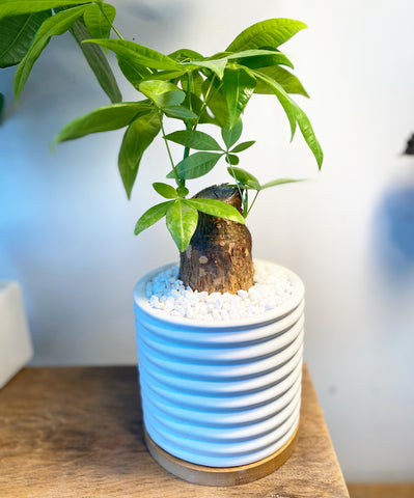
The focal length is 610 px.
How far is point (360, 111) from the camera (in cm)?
60.0
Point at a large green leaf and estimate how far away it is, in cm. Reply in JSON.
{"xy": [296, 116], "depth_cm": 42.8}
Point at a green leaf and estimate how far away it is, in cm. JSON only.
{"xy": [102, 120], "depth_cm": 41.2}
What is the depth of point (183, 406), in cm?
47.7
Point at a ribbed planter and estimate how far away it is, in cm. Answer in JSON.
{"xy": [221, 389], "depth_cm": 46.2}
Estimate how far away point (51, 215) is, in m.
0.648
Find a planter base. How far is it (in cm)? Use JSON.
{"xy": [220, 471], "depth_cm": 48.4}
